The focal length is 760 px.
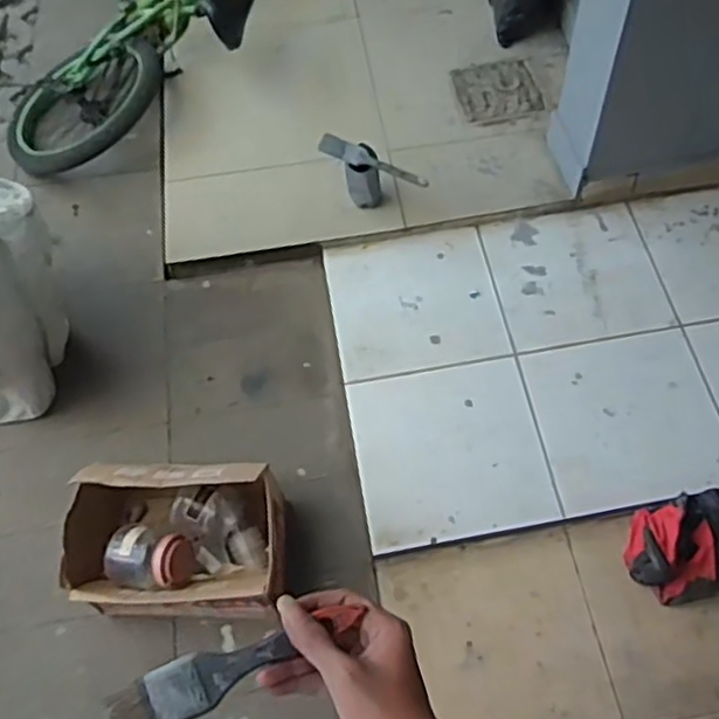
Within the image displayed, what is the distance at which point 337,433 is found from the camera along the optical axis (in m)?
1.748

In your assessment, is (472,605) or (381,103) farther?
(381,103)

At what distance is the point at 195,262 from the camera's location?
6.809ft

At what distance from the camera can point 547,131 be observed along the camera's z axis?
2131mm

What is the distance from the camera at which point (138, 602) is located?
57.83 inches

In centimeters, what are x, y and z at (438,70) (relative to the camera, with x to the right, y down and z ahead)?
(24.9, -89.6, 236.3)

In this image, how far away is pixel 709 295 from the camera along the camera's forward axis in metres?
1.847

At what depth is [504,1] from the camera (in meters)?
2.345

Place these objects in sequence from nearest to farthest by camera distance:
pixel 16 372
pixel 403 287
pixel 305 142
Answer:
pixel 16 372 → pixel 403 287 → pixel 305 142

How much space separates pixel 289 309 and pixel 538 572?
0.882 metres

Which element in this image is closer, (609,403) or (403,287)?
(609,403)

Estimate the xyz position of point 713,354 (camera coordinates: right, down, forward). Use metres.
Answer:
(0.840, -0.011, 1.751)

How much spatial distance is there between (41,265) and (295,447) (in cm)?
66.4

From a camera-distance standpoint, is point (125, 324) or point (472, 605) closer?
point (472, 605)

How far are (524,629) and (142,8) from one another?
2132 mm

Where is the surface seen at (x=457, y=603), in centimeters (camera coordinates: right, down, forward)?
(20.0, 49.5, 152.1)

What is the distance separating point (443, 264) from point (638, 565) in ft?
2.896

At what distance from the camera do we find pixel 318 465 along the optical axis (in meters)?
1.709

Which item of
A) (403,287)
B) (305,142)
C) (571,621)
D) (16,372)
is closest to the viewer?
(571,621)

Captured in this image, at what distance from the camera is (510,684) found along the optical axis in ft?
4.669

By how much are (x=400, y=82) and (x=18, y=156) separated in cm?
115.2

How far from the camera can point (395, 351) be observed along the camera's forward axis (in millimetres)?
1820

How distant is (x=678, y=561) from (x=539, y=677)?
0.344 m
